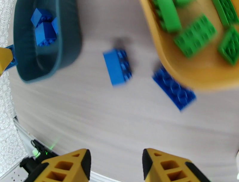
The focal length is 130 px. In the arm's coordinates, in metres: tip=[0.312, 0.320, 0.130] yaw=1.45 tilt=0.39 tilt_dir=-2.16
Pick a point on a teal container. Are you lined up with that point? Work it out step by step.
Teal container: at (68, 38)
Spot straight below the gripper: (145, 102)
Offset right in the image ≈ -0.100 m
Offset up in the image ≈ 0.099 m
Image right, in the arm's axes = (cos(yaw), sin(yaw)) = (cos(1.45), sin(1.45)) = (0.121, 0.993)
Image up, in the arm's axes = (-sin(yaw), cos(yaw)) = (-0.993, 0.121)
Move = offset right * image right + offset up * image up = -0.100 * (0.121, 0.993) + 0.099 * (-0.993, 0.121) = (-0.110, -0.087) m
Target = tip + move = (0.312, 0.320) + (-0.110, -0.087) = (0.202, 0.233) m
Length of the move = sqrt((-0.110)^2 + (-0.087)^2) = 0.140 m
Lined up (within 0.02 m)? 0.140 >= 0.02, so no
